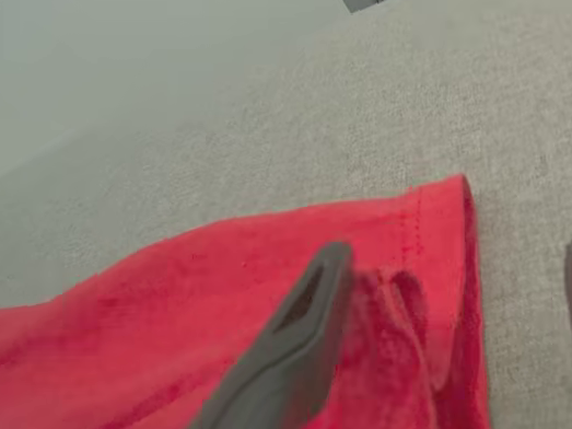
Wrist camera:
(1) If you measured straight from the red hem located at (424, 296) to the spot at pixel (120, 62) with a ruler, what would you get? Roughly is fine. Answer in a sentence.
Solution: Taking depth into account, the red hem located at (424, 296) and the spot at pixel (120, 62) are 781 millimeters apart.
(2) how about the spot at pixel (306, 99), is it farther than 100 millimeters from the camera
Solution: Yes.
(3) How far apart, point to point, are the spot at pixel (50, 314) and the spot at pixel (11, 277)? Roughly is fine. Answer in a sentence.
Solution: The distance from the spot at pixel (50, 314) to the spot at pixel (11, 277) is 116 millimeters.
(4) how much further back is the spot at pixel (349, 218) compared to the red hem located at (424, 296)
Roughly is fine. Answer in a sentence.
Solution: The extra depth of the spot at pixel (349, 218) over the red hem located at (424, 296) is 31 millimeters.
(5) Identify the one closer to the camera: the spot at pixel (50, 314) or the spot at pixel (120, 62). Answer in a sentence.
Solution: When the spot at pixel (50, 314) and the spot at pixel (120, 62) are compared by distance to the camera, the closer is the spot at pixel (50, 314).
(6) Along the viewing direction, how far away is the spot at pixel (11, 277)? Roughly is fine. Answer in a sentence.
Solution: Looking through the camera, the spot at pixel (11, 277) is about 308 millimeters away.
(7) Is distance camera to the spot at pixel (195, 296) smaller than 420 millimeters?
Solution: Yes.
